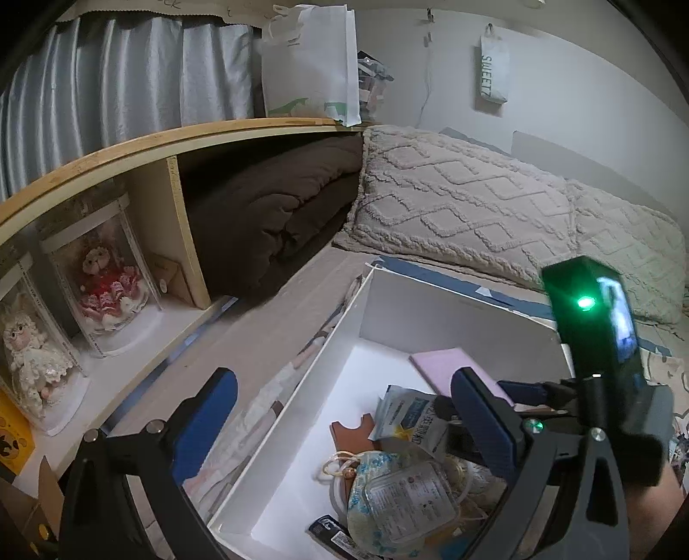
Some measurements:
(1) From this vantage point, how far off is the point at (x=335, y=129) (inches)?
Solution: about 23.8 in
(2) Distance of the point at (x=510, y=350) from the lens (inches)?
Solution: about 11.5 in
(3) What's the depth of the point at (x=267, y=285) in this frame (inches)?
Solution: about 16.3 in
(4) Would the point at (x=414, y=326) be more than 10 in from the camera in this shot? Answer yes or no.
Solution: yes
